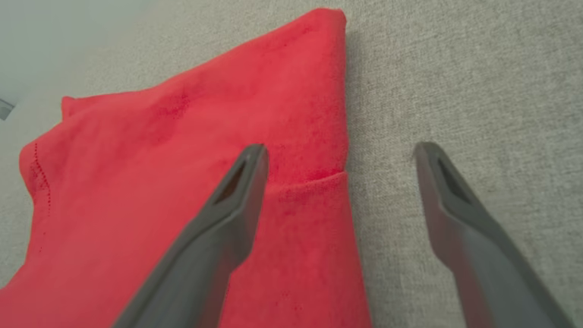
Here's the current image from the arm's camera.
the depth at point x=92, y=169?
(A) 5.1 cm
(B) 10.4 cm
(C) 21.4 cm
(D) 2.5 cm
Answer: C
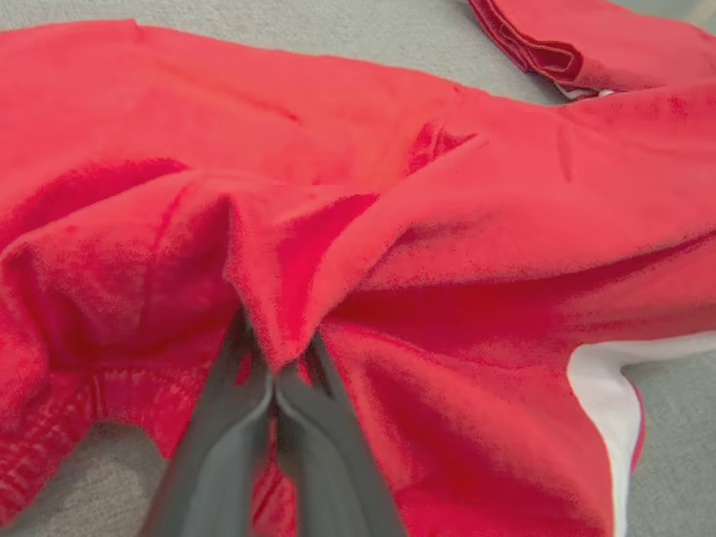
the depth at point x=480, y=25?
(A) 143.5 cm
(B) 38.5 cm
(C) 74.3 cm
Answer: B
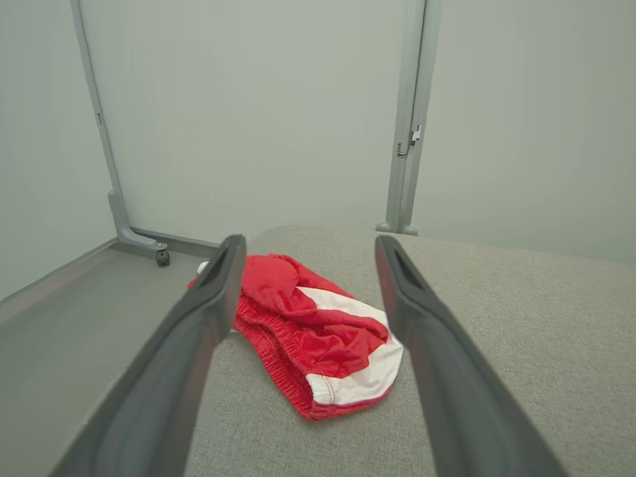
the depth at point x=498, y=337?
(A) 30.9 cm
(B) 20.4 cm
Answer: A
